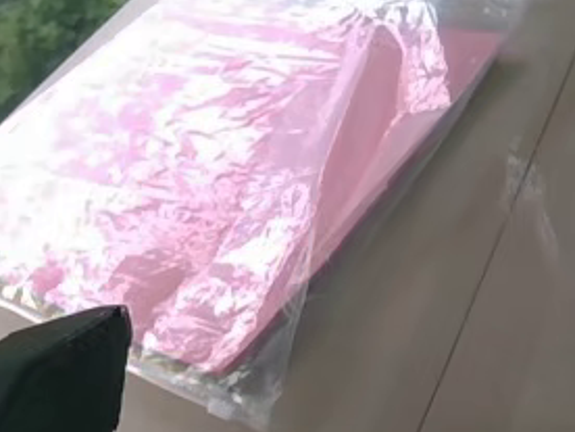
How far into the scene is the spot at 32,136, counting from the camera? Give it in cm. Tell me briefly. From the lens, the spot at 32,136 is about 51.3 centimetres away.
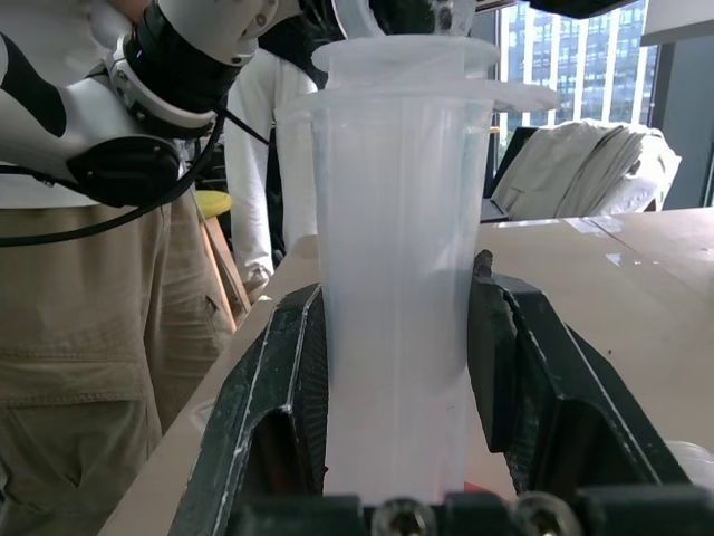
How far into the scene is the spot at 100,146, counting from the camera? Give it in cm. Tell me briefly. From the lens, the spot at 100,146 is about 24.8 centimetres away.
